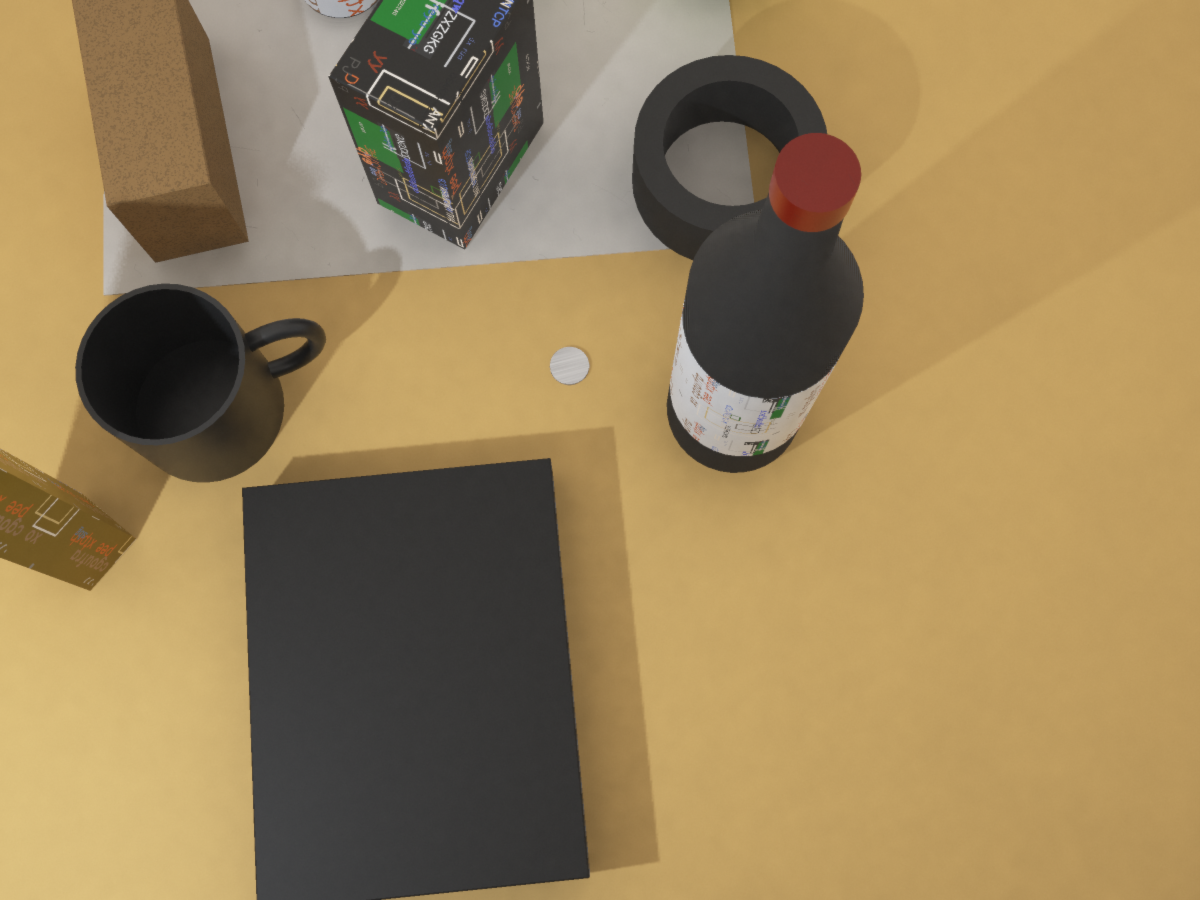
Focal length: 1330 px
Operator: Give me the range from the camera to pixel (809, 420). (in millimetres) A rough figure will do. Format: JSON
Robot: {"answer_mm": 752}
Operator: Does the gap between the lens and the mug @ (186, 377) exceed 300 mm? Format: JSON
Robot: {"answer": true}
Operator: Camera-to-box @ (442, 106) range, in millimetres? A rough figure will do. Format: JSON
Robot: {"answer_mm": 635}
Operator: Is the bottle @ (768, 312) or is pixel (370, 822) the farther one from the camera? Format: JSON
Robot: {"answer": "pixel (370, 822)"}
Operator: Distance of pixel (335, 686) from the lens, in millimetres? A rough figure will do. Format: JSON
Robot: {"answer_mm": 677}
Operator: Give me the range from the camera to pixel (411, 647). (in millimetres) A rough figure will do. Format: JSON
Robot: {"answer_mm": 682}
